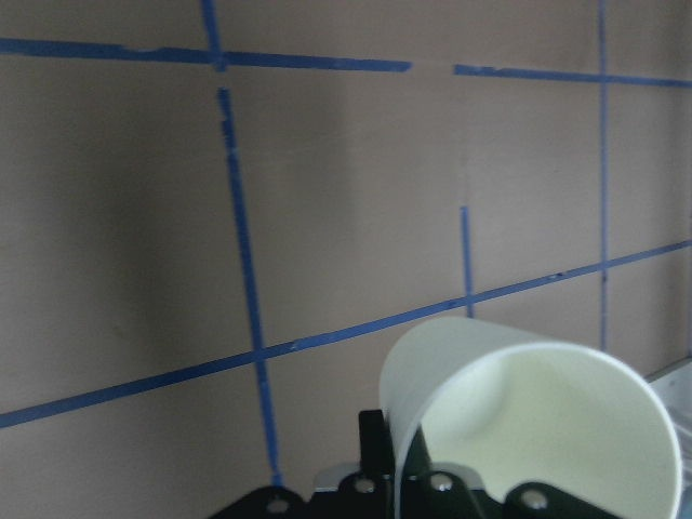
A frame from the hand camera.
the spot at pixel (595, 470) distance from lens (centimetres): 16
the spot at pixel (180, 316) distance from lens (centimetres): 38
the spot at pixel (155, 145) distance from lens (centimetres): 36
